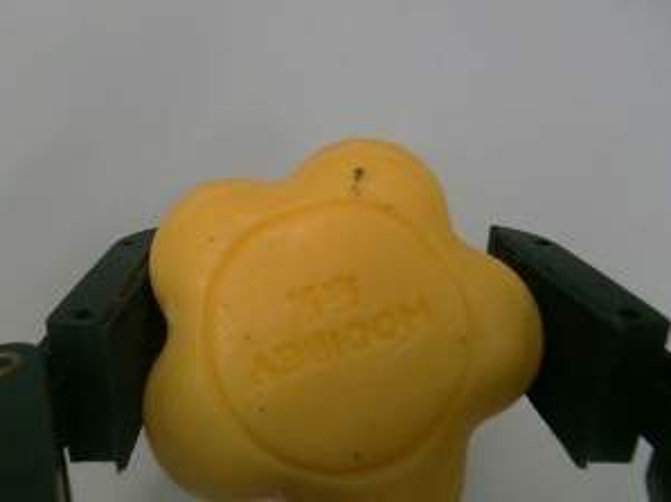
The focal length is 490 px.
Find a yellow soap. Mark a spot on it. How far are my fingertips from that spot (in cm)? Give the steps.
Where the fingertips would meet: pixel (318, 264), depth ≈ 11.4 cm
Yellow soap: pixel (354, 327), depth ≈ 6.6 cm
Forward = object depth − fingertip depth = 6.6 − 11.4 = -4.8 cm
Right of the fingertips ≈ 0.1 cm
Down from the fingertips ≈ 0.5 cm
Straight-line distance = √(forward² + right² + down²) = √((-4.8)² + 0.1² + 0.5²) = 4.8 cm
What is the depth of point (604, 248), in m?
0.144
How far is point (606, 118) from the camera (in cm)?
15.6
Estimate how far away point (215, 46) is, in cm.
16.5
